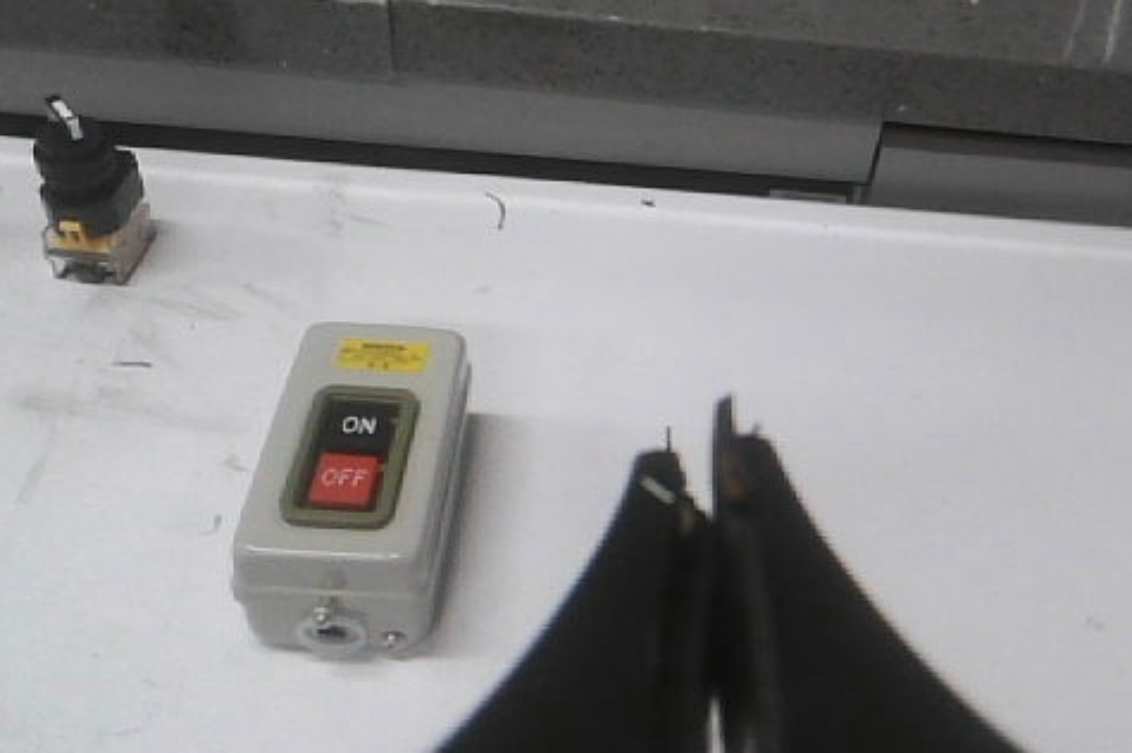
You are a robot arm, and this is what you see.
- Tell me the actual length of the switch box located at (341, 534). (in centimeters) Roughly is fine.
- Approximately 11cm.
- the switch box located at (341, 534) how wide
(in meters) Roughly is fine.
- Approximately 0.06m.
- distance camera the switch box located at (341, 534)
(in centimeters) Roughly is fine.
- Approximately 34cm.
